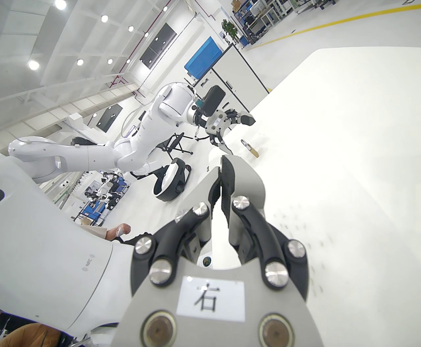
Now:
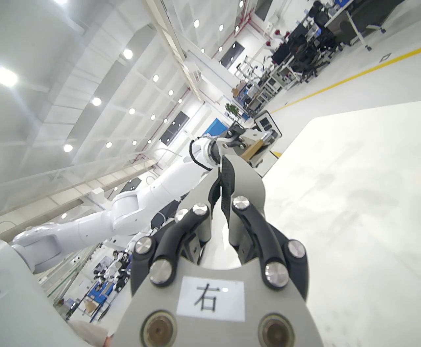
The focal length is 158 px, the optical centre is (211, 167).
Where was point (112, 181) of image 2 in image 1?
[89, 106]
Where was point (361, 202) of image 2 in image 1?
[330, 131]
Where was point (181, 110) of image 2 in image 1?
[166, 21]
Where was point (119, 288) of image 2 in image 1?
[111, 207]
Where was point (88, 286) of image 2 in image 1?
[81, 206]
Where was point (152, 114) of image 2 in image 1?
[130, 24]
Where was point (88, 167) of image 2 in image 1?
[60, 88]
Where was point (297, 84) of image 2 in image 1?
[311, 9]
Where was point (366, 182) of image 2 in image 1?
[340, 115]
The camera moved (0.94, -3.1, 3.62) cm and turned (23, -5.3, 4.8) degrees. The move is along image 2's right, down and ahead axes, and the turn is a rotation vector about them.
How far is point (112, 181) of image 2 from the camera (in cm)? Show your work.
Same point in image 1: (89, 106)
Lens distortion: too large to triangulate
Depth by eye ~ 533.2 cm
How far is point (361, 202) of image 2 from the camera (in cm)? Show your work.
Same point in image 1: (330, 131)
Lens distortion: too large to triangulate
Depth by eye ~ 25.4 cm
